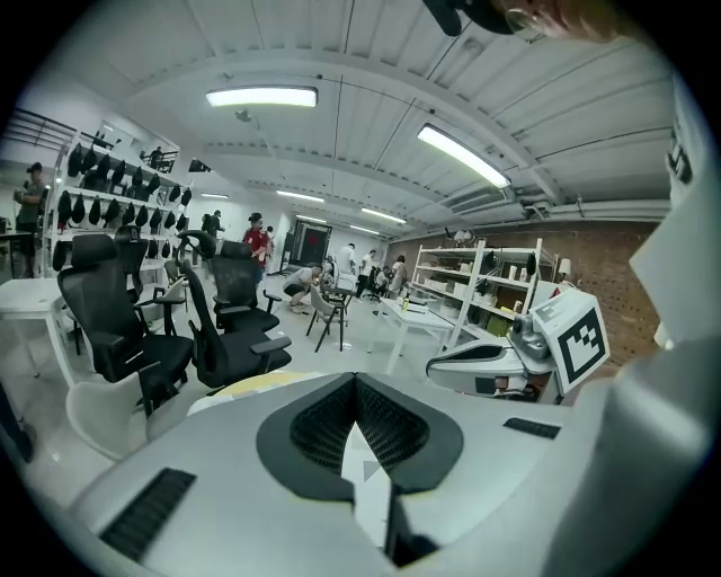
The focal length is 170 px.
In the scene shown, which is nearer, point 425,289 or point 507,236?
point 507,236

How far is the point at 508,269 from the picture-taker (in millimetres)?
2416

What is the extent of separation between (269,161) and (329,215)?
2.842 m

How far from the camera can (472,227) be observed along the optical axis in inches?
134.74

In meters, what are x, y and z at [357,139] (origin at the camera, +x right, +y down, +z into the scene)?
(-0.007, -2.184, 2.024)

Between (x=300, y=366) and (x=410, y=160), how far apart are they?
329.2 centimetres

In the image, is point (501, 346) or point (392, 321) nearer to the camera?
point (501, 346)

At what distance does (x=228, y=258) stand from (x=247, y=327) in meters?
0.780

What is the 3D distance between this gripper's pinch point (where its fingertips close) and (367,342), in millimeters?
2685

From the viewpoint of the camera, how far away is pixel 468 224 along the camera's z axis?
3582 millimetres

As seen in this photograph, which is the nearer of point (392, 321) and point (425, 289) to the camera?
point (392, 321)

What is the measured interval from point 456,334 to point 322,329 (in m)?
2.241

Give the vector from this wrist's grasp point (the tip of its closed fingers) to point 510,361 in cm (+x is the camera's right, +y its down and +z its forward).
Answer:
(14.4, 1.9, 1.8)

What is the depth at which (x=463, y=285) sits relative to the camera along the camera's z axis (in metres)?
2.678

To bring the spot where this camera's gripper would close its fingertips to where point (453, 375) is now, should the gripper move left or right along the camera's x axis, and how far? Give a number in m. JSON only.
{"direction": "right", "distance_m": 0.091}

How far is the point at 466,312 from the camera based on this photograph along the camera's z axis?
8.312 feet

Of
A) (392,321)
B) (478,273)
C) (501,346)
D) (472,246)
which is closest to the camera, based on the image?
(501,346)

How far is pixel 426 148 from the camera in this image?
1885 millimetres

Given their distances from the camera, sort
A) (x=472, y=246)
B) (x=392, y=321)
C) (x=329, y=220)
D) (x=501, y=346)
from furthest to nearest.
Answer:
1. (x=329, y=220)
2. (x=472, y=246)
3. (x=392, y=321)
4. (x=501, y=346)

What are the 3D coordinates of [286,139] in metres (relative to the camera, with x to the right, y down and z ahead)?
(-1.169, -2.442, 2.135)

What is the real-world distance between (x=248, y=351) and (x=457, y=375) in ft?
4.045

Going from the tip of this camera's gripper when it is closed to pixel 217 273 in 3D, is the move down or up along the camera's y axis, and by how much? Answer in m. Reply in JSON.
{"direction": "up", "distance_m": 0.197}

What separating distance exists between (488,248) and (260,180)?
18.610 feet

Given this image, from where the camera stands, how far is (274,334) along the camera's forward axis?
2.192m

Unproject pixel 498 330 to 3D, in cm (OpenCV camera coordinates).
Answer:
(206.8, 63.1, 205.7)

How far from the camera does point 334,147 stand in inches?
90.63

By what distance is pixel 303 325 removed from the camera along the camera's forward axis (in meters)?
2.687
